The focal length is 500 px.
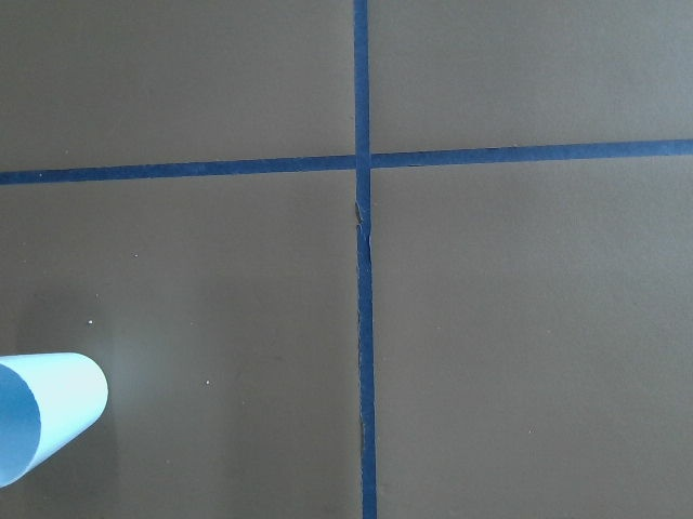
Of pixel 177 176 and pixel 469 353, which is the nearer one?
pixel 469 353

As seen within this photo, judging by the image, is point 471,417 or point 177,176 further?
point 177,176

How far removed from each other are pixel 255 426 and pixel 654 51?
375 millimetres

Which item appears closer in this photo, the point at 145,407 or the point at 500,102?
the point at 500,102

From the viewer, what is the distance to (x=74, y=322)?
37.4cm

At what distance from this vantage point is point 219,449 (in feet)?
1.182

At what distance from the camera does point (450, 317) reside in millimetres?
344

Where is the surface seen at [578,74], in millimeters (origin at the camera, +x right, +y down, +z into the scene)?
(155, -124, 336)

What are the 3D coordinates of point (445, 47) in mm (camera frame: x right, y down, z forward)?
(68, -146, 346)

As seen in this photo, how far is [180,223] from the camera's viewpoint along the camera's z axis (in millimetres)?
366

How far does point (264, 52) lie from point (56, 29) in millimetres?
164

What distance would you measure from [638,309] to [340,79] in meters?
0.255

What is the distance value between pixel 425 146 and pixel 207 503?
29.8cm

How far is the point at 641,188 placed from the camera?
331mm

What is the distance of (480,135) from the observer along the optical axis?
34.3 centimetres

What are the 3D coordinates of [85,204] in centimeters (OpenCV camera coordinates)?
(-19.7, -4.0, 37.4)

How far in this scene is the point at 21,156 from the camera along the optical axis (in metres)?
0.381

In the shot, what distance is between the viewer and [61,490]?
373 mm

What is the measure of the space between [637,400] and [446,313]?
0.136 meters

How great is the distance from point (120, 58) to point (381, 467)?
1.157 ft

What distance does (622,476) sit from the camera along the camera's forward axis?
1.082ft
